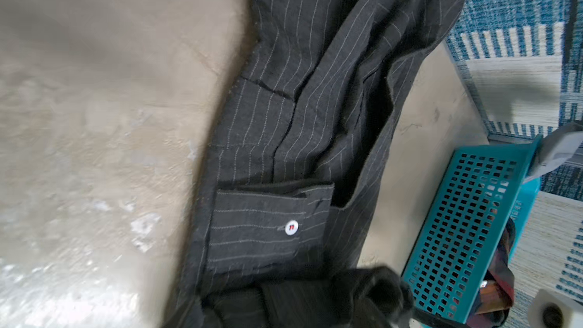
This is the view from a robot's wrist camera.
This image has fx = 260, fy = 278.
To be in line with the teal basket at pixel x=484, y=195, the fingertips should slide 328 mm right.
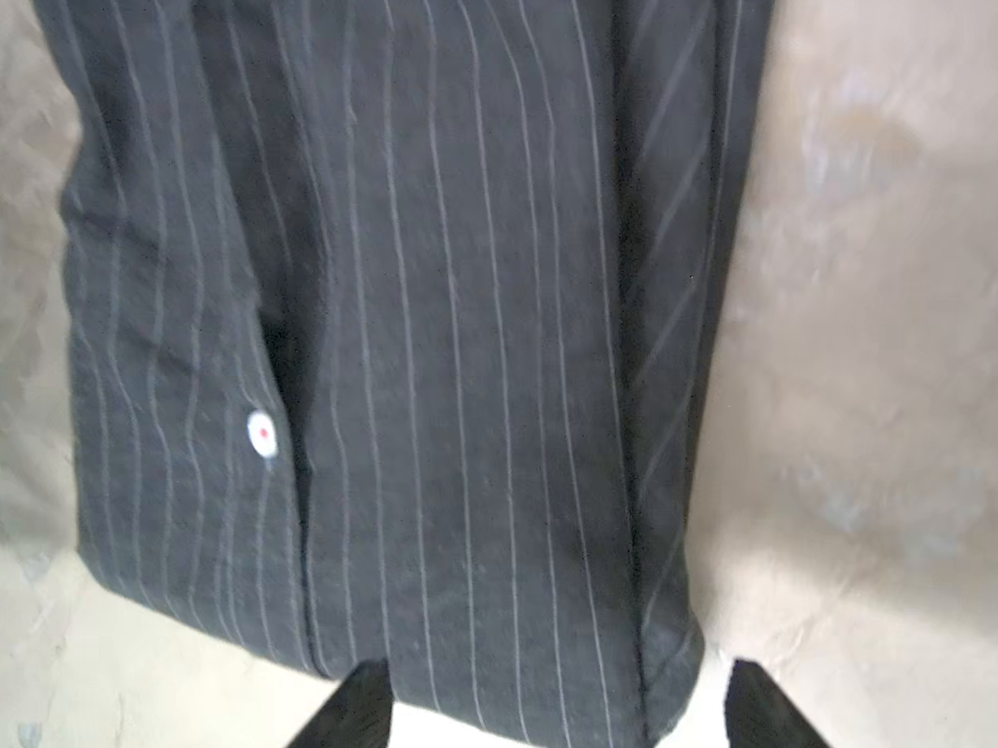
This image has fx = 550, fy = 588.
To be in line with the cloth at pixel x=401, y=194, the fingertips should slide 37 mm left.
